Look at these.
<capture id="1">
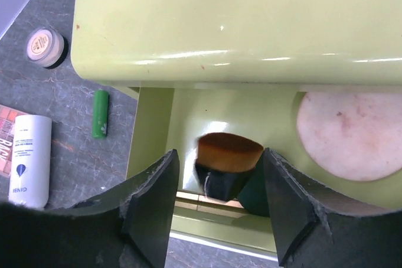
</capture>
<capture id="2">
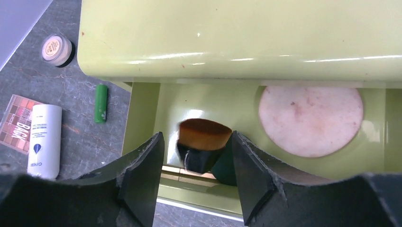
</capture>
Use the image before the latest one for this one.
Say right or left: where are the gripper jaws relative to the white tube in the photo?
right

